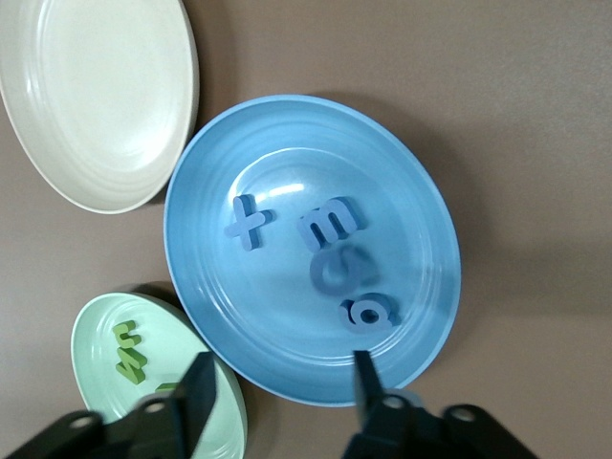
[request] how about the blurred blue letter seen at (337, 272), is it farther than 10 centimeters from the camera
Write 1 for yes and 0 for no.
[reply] 1
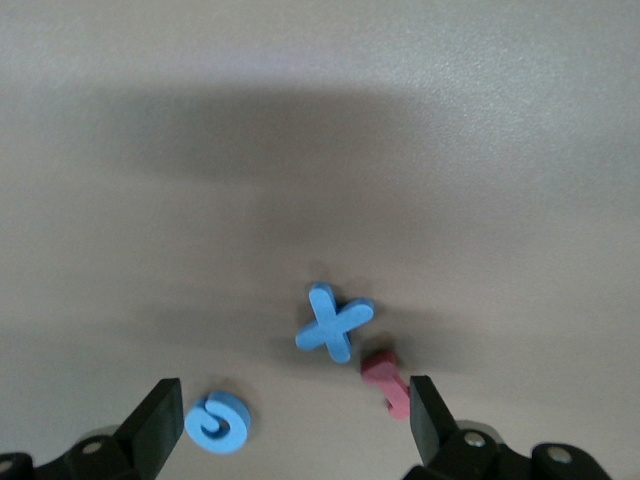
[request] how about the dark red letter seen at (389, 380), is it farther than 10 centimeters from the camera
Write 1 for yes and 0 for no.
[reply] 1
